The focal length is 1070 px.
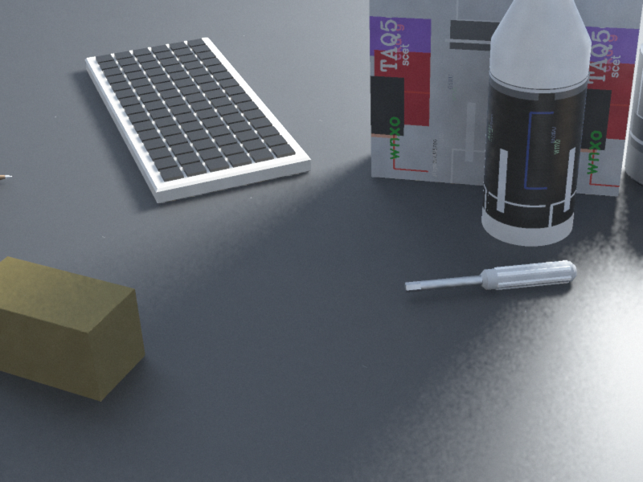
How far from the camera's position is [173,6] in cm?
124.0

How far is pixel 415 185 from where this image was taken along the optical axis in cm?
85.7

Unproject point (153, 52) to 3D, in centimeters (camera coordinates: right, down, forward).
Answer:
(-17.1, -19.1, 108.0)

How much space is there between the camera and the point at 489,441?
602 millimetres

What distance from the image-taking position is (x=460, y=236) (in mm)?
788

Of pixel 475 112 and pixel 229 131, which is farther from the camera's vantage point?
pixel 229 131

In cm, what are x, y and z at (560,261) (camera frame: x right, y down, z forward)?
(16.3, 1.4, 72.9)

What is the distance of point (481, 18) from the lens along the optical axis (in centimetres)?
77.9

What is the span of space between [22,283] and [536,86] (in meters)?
0.355

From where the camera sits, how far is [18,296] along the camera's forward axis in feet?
2.134

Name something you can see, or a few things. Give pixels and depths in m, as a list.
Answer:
- block (67, 328): 0.622 m
- keyboard (192, 120): 0.936 m
- screwdriver (505, 277): 0.720 m

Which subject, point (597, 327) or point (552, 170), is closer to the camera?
point (597, 327)

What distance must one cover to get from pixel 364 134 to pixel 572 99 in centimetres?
25.6

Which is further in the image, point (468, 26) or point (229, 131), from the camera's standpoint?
point (229, 131)

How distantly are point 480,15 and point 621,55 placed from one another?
0.106 m

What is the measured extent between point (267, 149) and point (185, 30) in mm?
346

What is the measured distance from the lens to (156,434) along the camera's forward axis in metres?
0.617

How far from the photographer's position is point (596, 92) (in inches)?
31.03
